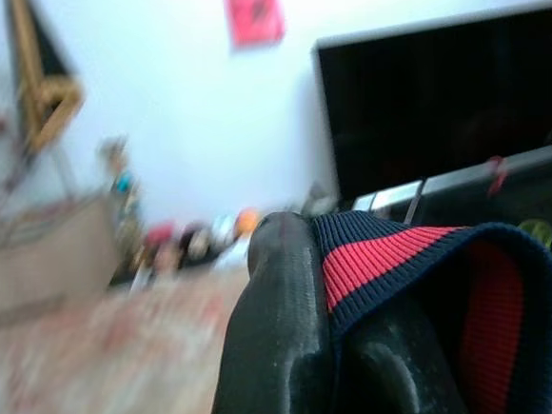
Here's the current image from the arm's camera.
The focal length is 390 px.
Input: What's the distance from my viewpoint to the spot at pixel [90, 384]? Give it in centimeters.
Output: 52 centimeters.
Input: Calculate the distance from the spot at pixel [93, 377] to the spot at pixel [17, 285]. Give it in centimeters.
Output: 47 centimeters.
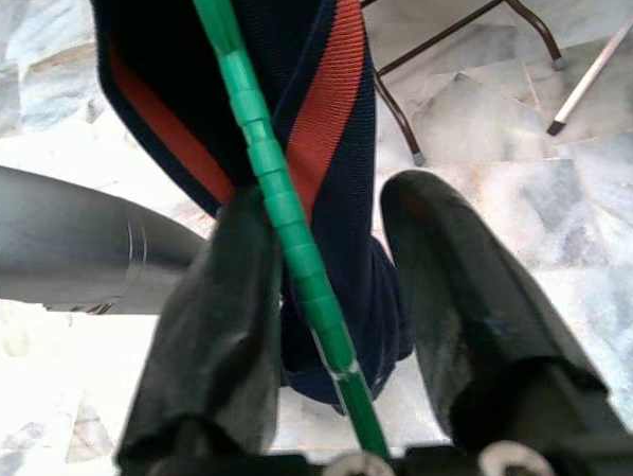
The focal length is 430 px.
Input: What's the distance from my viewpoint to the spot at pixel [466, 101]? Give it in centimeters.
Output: 108 centimeters.
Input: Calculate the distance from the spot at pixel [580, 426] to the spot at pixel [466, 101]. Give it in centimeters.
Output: 113 centimeters.
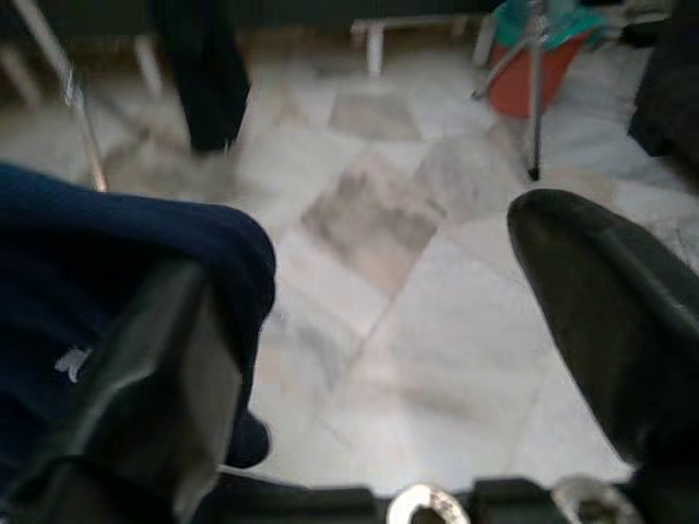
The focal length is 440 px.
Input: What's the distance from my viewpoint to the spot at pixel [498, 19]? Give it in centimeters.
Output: 117 centimeters.
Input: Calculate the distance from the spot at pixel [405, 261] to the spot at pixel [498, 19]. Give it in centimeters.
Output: 73 centimeters.
